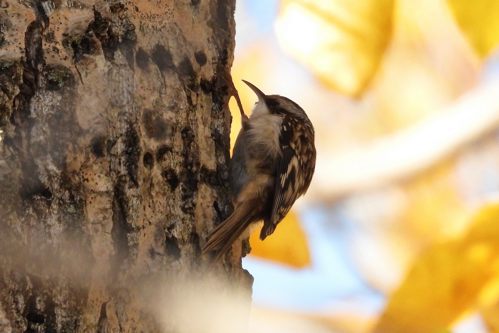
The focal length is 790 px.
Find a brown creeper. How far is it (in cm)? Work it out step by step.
Location: (267, 168)
Opposite edges: (211, 264), (291, 100)
Size in the image = √((291 - 211)² + (264 - 100)²) = 182 px
Real size ≈ 10.5 cm
Distance from the camera = focal length · real size / size in the image = 790 · 10.5 / 182 = 45.6 cm
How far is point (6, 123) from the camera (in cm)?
31.5
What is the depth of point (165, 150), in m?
0.363
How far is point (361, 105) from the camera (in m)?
0.667
